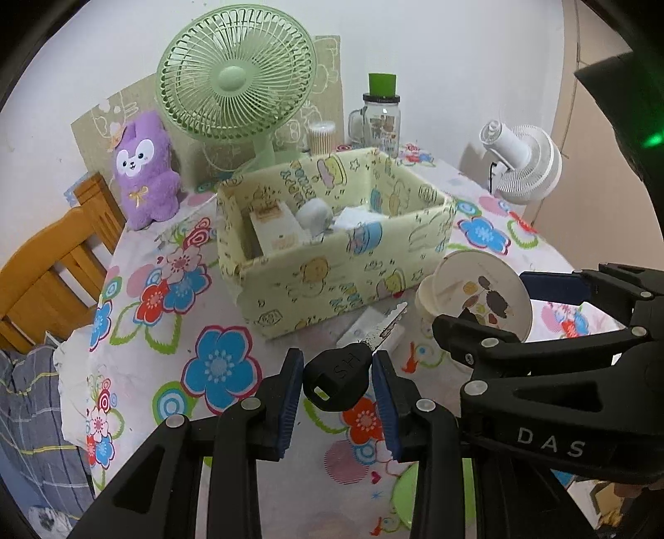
Comparing point <261, 425> with point <347, 493>, the object at greater depth is point <347, 493>.
Of the two, point <245, 437> and point <242, 101>, the one nearest the camera is point <245, 437>.
Seen from the camera, point <284, 326> lies at a depth of 0.22 m.
Given point <467, 344> and point <230, 87>, the farther one from the lens is point <230, 87>.
Taking depth into account, point <230, 87> and point <284, 326> are 0.29 m apart.
